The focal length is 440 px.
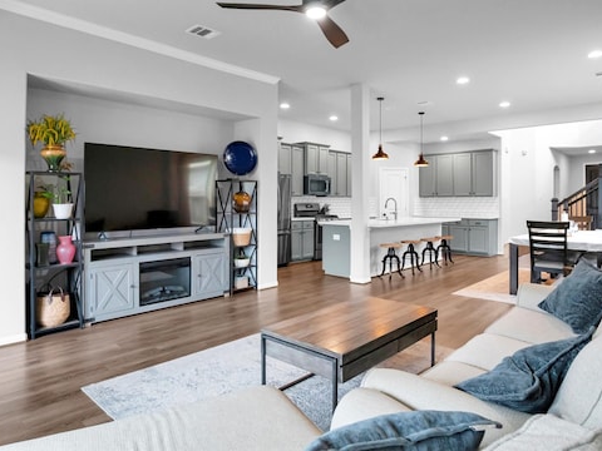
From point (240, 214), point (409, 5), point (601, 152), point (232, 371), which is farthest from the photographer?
point (601, 152)

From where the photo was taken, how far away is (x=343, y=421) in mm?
1302

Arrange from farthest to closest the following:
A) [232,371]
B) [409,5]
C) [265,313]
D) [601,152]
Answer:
[601,152] → [265,313] → [409,5] → [232,371]

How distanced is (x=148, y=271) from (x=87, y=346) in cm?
125

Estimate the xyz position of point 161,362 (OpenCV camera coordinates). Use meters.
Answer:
(-1.06, 1.05, 3.37)

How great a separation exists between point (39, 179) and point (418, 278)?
17.1 feet

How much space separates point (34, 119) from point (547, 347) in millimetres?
4914

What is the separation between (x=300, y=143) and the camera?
347 inches

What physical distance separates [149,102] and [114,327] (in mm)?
2498

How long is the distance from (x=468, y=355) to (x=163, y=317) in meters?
3.35

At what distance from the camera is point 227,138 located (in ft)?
20.3

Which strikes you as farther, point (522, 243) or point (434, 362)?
point (522, 243)

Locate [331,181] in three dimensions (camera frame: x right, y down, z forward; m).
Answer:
(0.67, -0.96, 9.42)

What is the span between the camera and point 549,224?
5.03 metres

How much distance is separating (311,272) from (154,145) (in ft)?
10.9

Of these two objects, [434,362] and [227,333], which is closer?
[434,362]

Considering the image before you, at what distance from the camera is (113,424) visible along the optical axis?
5.10 ft

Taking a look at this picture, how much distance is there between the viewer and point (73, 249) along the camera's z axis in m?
4.30

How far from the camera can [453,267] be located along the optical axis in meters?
7.92

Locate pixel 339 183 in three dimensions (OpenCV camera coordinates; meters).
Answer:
(0.85, -0.92, 9.58)

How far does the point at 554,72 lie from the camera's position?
5539 mm

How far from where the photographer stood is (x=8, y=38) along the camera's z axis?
12.6 ft

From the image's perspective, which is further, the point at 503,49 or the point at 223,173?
the point at 223,173
